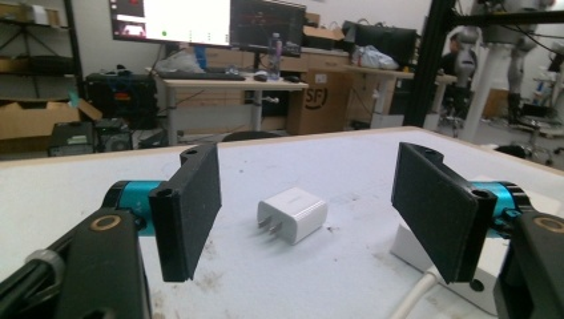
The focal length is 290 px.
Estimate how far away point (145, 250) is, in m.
0.23
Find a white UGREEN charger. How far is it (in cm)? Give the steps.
Position in the image: (293, 212)
Edges: (265, 200), (318, 228)
Size in pixels = sqrt((318 - 265)^2 + (228 - 200)^2) = 60 px
Actual size ≈ 5.7 cm
Depth = focal length * actual size / size in pixels = 290 * 5.7 / 60 = 27.6 cm
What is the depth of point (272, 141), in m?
0.53
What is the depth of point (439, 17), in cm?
131.3
